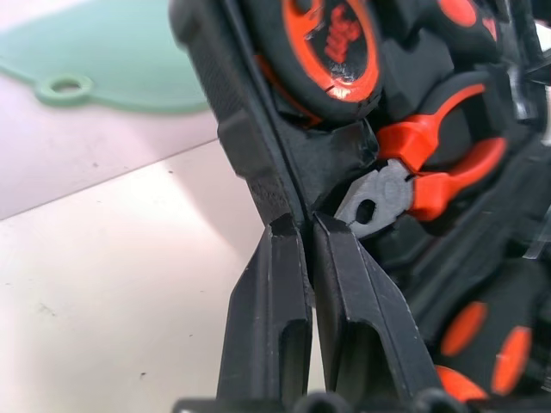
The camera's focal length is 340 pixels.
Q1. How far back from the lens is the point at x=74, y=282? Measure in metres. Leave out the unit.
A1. 0.142

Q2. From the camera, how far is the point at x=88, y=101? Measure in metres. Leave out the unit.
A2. 0.237

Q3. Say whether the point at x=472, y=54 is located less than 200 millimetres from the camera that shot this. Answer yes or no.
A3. Yes.

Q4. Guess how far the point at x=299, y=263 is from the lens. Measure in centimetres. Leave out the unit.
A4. 6.3

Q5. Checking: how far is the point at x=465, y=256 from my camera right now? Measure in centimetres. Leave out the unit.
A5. 10.5

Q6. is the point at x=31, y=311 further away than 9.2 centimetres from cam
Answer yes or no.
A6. Yes.

